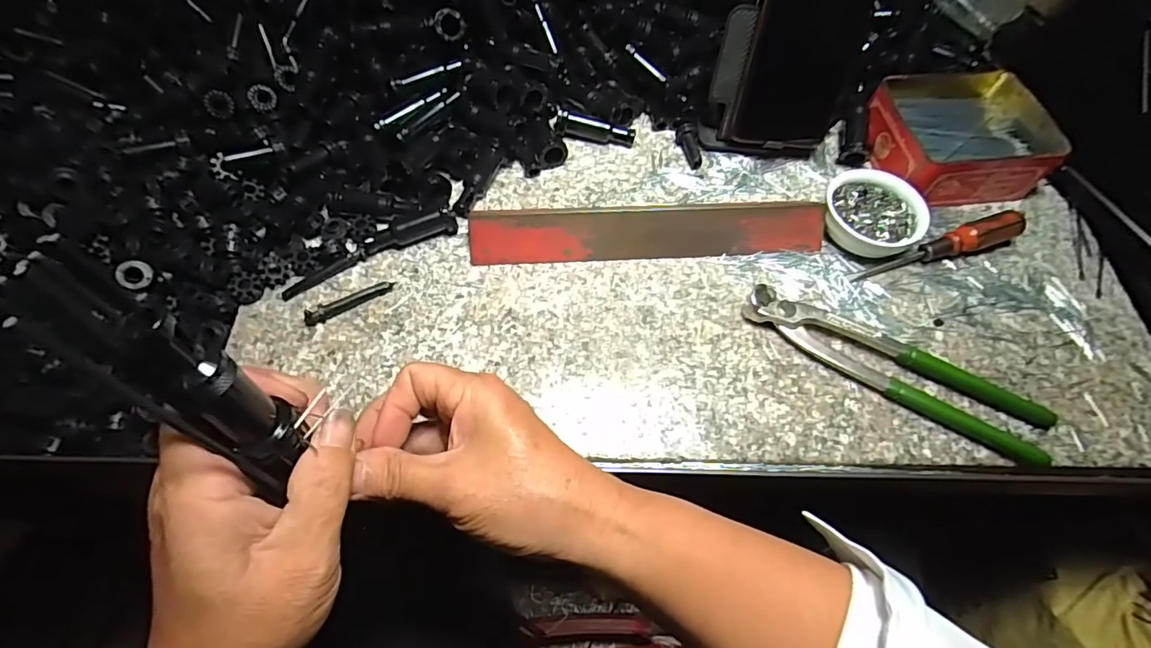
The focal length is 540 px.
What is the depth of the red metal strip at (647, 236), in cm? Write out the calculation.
Opposite edges: (469, 238), (824, 228)
True size across the view ~ 25.7 cm
Size in the image = sqrt((824 - 469)**2 + (238 - 228)**2) = 355 px
Depth = focal length * true size / size in the image = 540 * 25.7 / 355 = 39.1 cm
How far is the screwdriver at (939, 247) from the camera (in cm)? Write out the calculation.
Opposite edges: (848, 276), (1026, 220)
True size across the view ~ 13.7 cm
Size in the image = sqrt((1026 - 848)**2 + (276 - 220)**2) = 187 px
Depth = focal length * true size / size in the image = 540 * 13.7 / 187 = 39.6 cm
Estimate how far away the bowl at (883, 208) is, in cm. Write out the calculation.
Opposite edges: (824, 213), (930, 213)
True size across the view ~ 7.9 cm
Size in the image = 930 - 824 = 106 px
Depth = focal length * true size / size in the image = 540 * 7.9 / 106 = 40.2 cm
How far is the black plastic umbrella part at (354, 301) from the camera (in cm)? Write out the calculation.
Opposite edges: (303, 320), (394, 286)
True size across the view ~ 6.5 cm
Size in the image = sqrt((394 - 303)**2 + (320 - 286)**2) = 97 px
Depth = focal length * true size / size in the image = 540 * 6.5 / 97 = 36.2 cm
